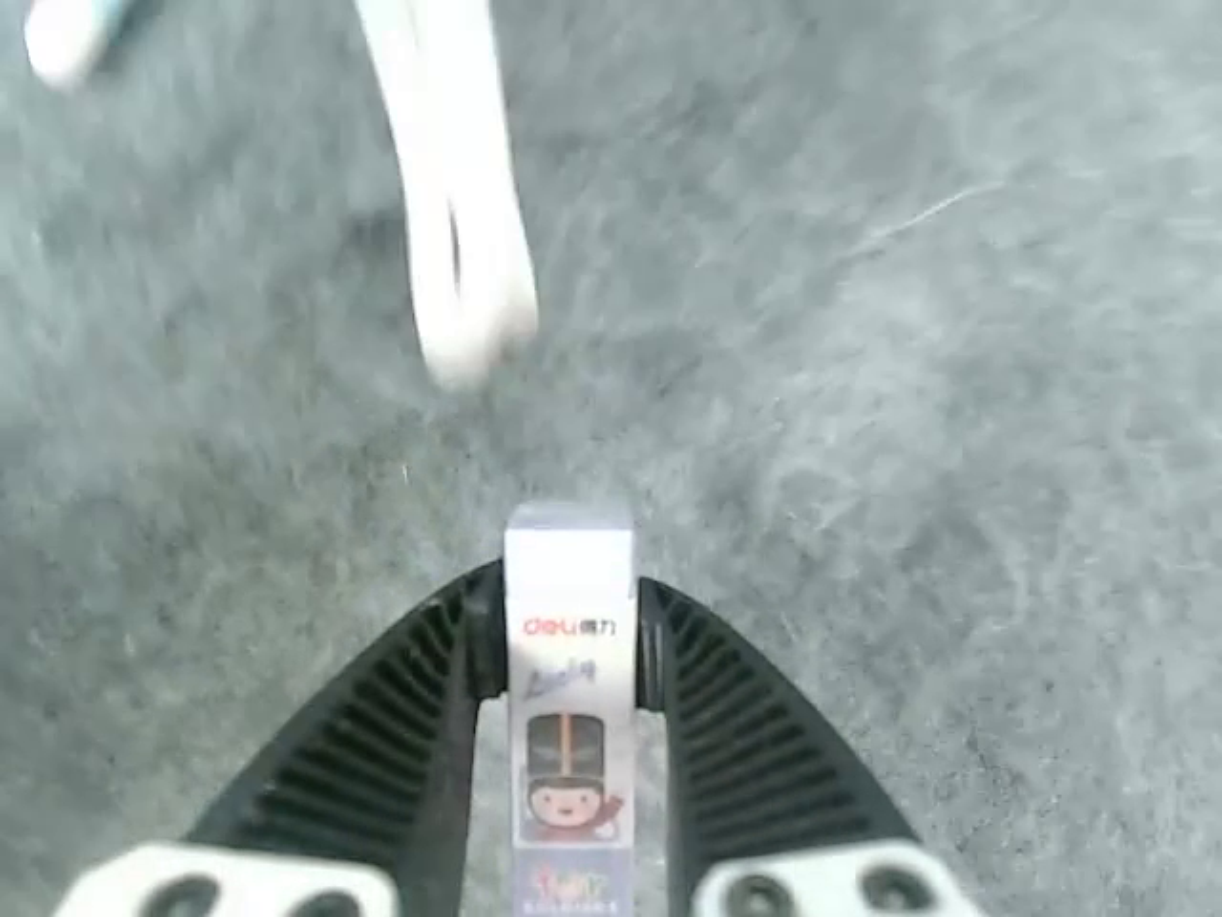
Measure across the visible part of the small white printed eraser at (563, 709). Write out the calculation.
Real size ≈ 1.8 cm
Endpoints: (508, 709), (634, 709)
Size in the image = 634 - 508 = 126 px
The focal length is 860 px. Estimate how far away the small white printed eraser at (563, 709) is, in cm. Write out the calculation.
Depth = focal length * real size / size in the image = 860 * 1.8 / 126 = 12.3 cm
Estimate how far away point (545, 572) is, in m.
0.12
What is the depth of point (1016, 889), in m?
0.23
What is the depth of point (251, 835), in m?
0.08
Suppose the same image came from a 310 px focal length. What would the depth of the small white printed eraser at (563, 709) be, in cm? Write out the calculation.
Depth = focal length * real size / size in the image = 310 * 1.8 / 126 = 4.4 cm
